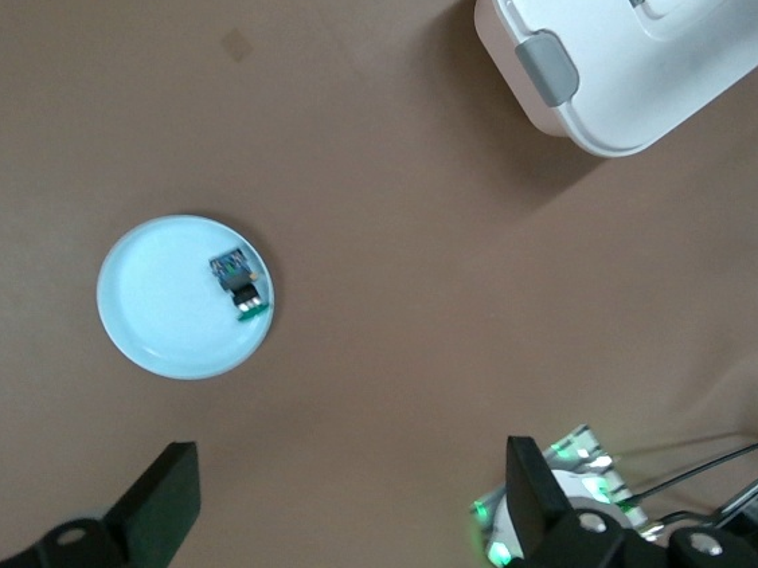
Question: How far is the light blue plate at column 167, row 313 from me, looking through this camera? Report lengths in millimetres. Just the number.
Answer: 588

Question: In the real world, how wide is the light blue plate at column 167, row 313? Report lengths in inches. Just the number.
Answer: 7.4

